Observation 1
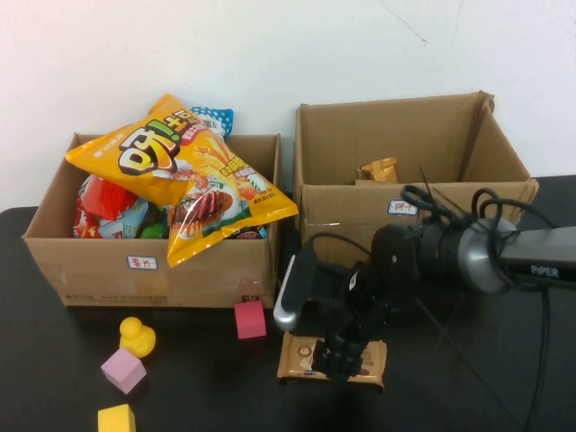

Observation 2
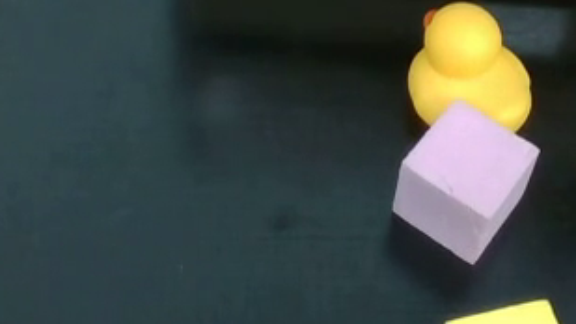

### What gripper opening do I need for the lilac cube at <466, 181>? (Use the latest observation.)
4.2cm.

